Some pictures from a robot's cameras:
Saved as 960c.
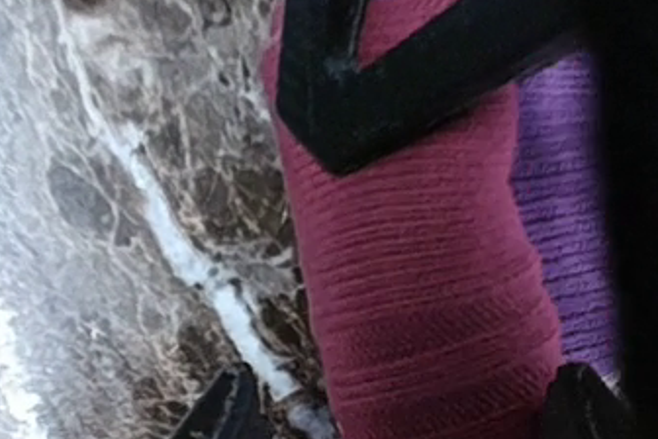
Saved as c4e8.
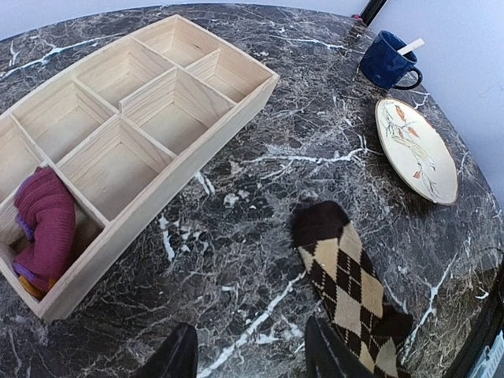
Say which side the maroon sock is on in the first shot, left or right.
right
